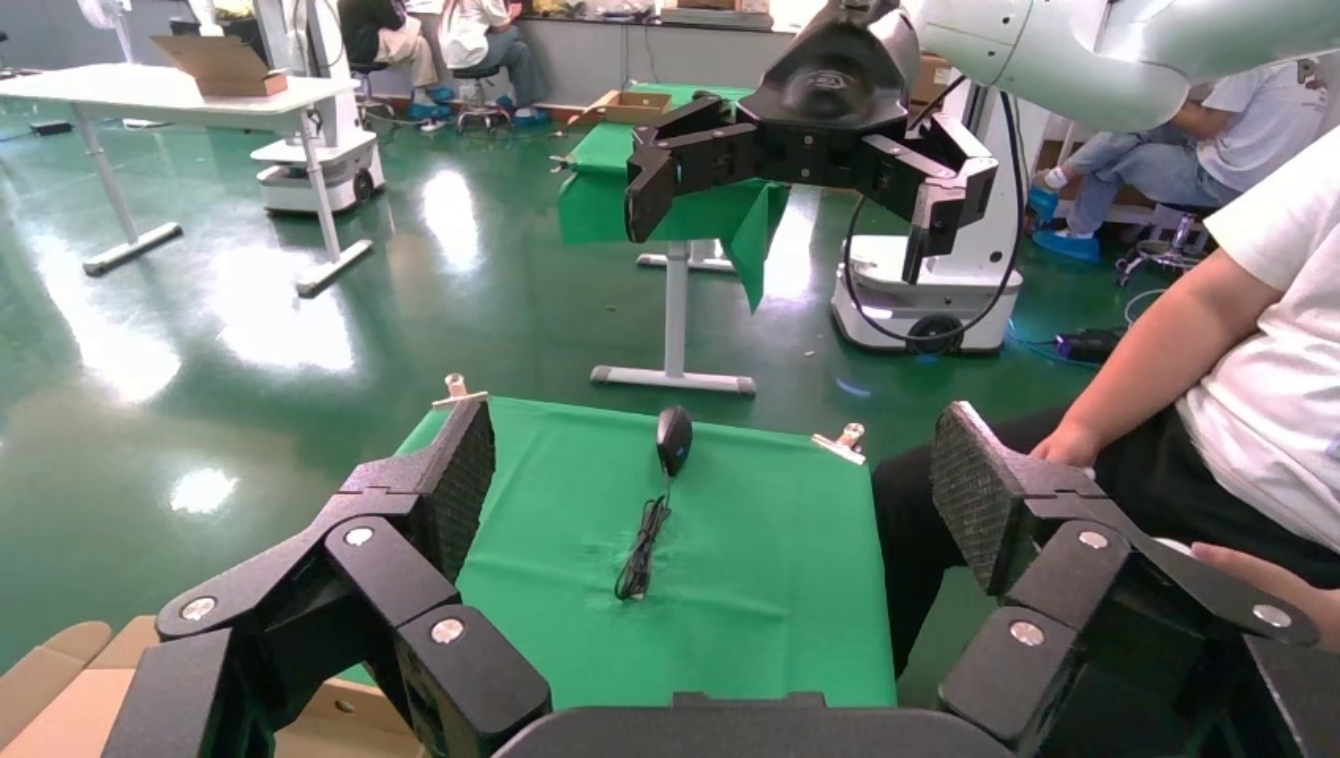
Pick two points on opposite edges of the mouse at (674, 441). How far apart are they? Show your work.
Physical span ≈ 8.6 cm
Opposite edges: (674, 406), (674, 476)
Apparent span = 476 - 406 = 70 px
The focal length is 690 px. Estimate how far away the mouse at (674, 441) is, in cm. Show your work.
Distance from the camera = focal length * physical span / apparent span = 690 * 8.6 / 70 = 84.8 cm
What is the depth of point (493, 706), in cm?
7.5
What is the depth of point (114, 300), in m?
2.521
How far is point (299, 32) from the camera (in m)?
3.007
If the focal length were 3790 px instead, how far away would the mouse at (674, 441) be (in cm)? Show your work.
Distance from the camera = focal length * physical span / apparent span = 3790 * 8.6 / 70 = 465.6 cm
